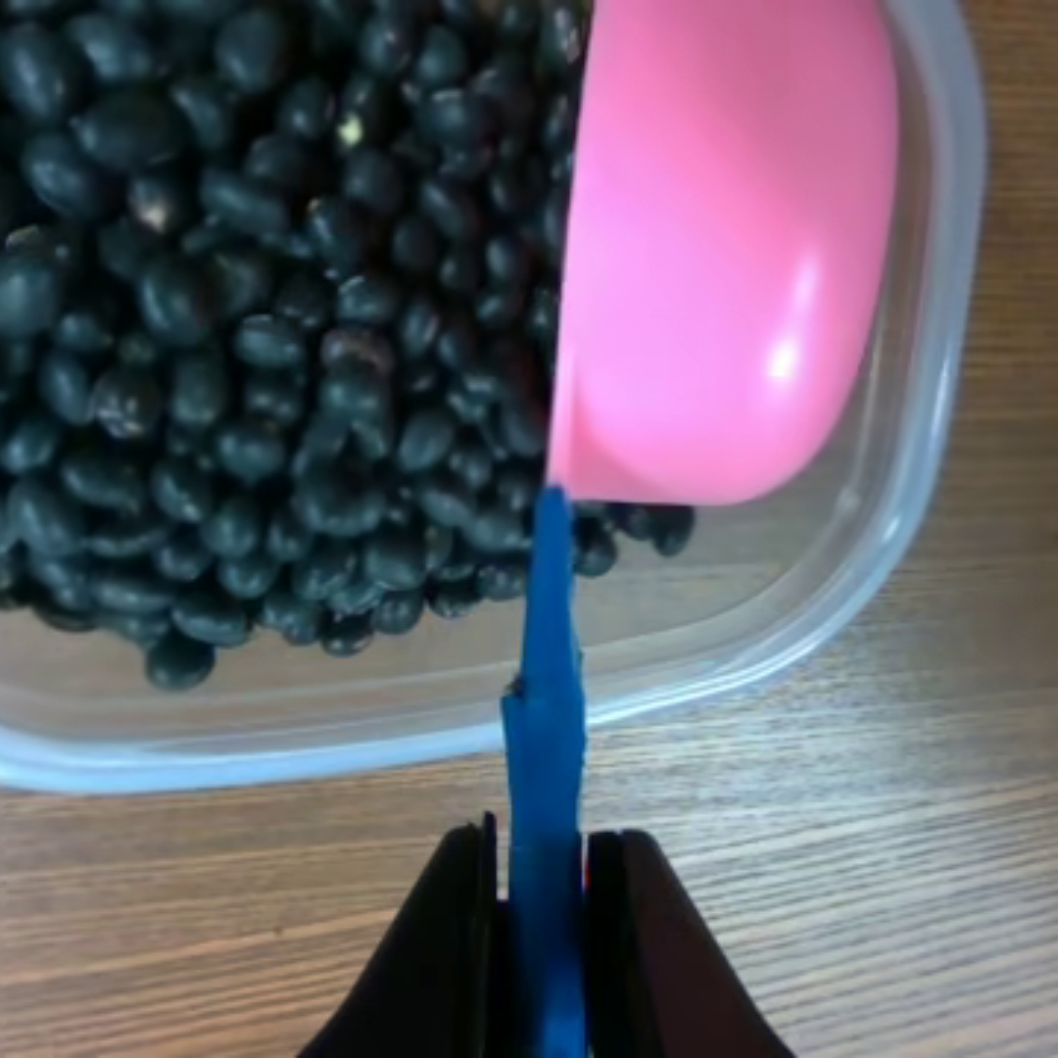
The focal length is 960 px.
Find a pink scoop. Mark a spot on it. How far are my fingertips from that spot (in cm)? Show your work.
Where the fingertips would meet: at (555, 876), depth ≈ 9.5 cm
Pink scoop: at (739, 107), depth ≈ 10.8 cm
Ahead = object depth - fingertip depth = 10.8 - 9.5 = 1.3 cm
Right of the fingertips ≈ 2.1 cm
Down from the fingertips ≈ -8.2 cm
Straight-line distance = √(ahead² + right² + down²) = √(1.3² + 2.1² + (-8.2)²) = 8.6 cm
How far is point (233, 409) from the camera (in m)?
0.13
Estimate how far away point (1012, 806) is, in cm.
30.2
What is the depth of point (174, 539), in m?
0.13
